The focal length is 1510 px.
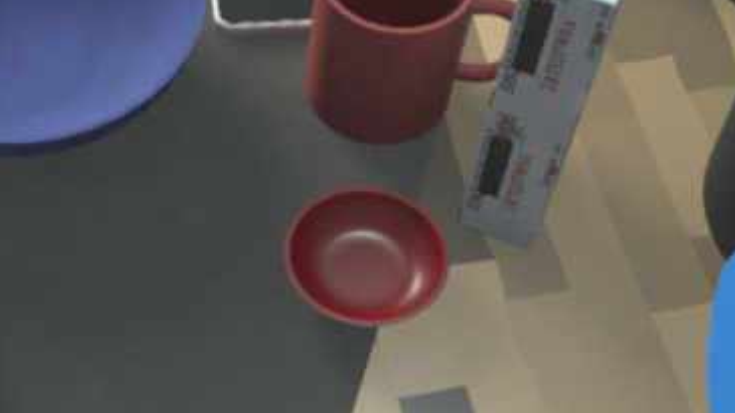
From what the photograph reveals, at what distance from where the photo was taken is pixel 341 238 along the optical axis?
77.7 centimetres

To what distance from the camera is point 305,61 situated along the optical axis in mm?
847

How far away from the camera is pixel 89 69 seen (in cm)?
82.4

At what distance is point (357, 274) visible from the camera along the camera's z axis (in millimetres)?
766
